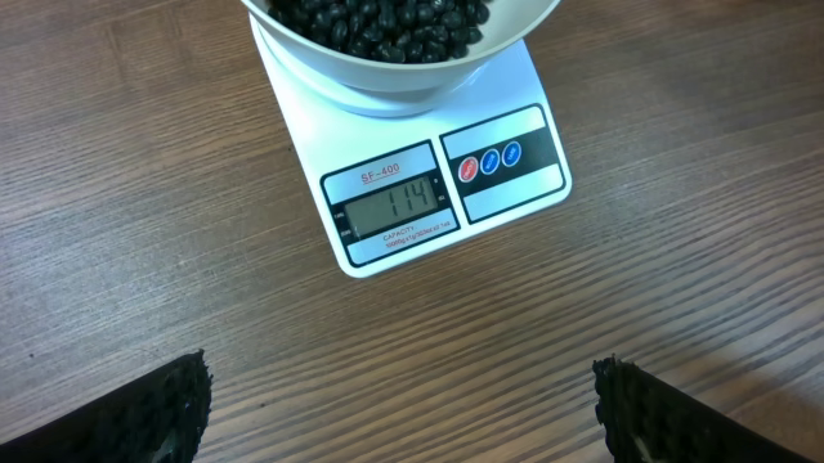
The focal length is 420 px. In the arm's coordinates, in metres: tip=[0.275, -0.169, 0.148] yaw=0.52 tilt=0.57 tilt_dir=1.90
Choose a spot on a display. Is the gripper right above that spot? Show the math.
Display: at (399, 203)
Where the gripper would land: (378, 313)
Offset right in the image ≈ 0.010 m
Offset up in the image ≈ 0.063 m
Image right, in the arm's axes = (cos(yaw), sin(yaw)) = (cos(0.52), sin(0.52)) = (0.868, 0.497)
Image up, in the arm's axes = (-sin(yaw), cos(yaw)) = (-0.497, 0.868)
Move = offset right × image right + offset up × image up = 0.010 × (0.868, 0.497) + 0.063 × (-0.497, 0.868) = (-0.023, 0.060) m
Target = tip + move = (0.275, -0.169) + (-0.023, 0.060) = (0.252, -0.109) m
Distance to move = √((-0.023)² + 0.060²) = 0.064 m
Lined up (within 0.02 m)? 0.064 ≥ 0.02, so no
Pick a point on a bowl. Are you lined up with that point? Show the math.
Bowl: at (444, 72)
Where the gripper would land: (378, 313)
Offset right in the image ≈ 0.020 m
Offset up in the image ≈ 0.106 m
Image right, in the arm's axes = (cos(yaw), sin(yaw)) = (cos(0.52), sin(0.52)) = (0.868, 0.497)
Image up, in the arm's axes = (-sin(yaw), cos(yaw)) = (-0.497, 0.868)
Move = offset right × image right + offset up × image up = 0.020 × (0.868, 0.497) + 0.106 × (-0.497, 0.868) = (-0.035, 0.102) m
Target = tip + move = (0.275, -0.169) + (-0.035, 0.102) = (0.240, -0.067) m
Distance to move = √((-0.035)² + 0.102²) = 0.108 m
Lined up (within 0.02 m)? 0.108 ≥ 0.02, so no
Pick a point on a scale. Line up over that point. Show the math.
Scale: at (433, 162)
Where the gripper would land: (378, 313)
Offset right in the image ≈ 0.029 m
Offset up in the image ≈ 0.088 m
Image right, in the arm's axes = (cos(yaw), sin(yaw)) = (cos(0.52), sin(0.52)) = (0.868, 0.497)
Image up, in the arm's axes = (-sin(yaw), cos(yaw)) = (-0.497, 0.868)
Move = offset right × image right + offset up × image up = 0.029 × (0.868, 0.497) + 0.088 × (-0.497, 0.868) = (-0.019, 0.091) m
Target = tip + move = (0.275, -0.169) + (-0.019, 0.091) = (0.256, -0.078) m
Distance to move = √((-0.019)² + 0.091²) = 0.093 m
Lined up before moving (within 0.02 m)? 0.093 ≥ 0.02, so no
